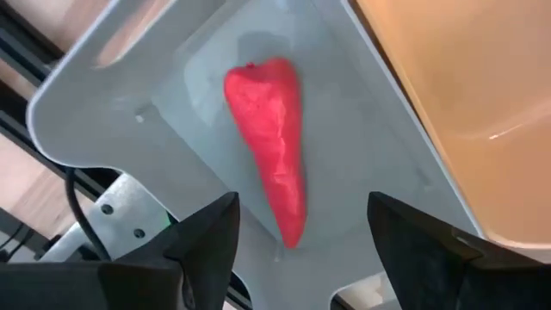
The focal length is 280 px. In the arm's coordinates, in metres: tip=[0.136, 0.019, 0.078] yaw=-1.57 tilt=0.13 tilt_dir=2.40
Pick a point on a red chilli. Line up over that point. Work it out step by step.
Red chilli: pixel (271, 164)
Spot straight below the gripper: (305, 129)
Error right in the picture: about -0.021 m
Error up in the picture: about -0.014 m
Picture right, in the arm's axes = (cos(yaw), sin(yaw)) = (cos(-1.57), sin(-1.57)) = (0.001, -1.000)
Picture up, in the arm's axes = (-sin(yaw), cos(yaw)) = (1.000, 0.001)
Move = error right * picture right + error up * picture up = -0.021 * (0.001, -1.000) + (-0.014) * (1.000, 0.001) = (-0.014, 0.021) m
New position = tip + move = (0.136, 0.019) + (-0.014, 0.021) = (0.122, 0.040) m
Distance to move = sqrt((-0.014)^2 + 0.021^2) = 0.025 m
Already lined up (within 0.02 m)? 0.025 >= 0.02, so no
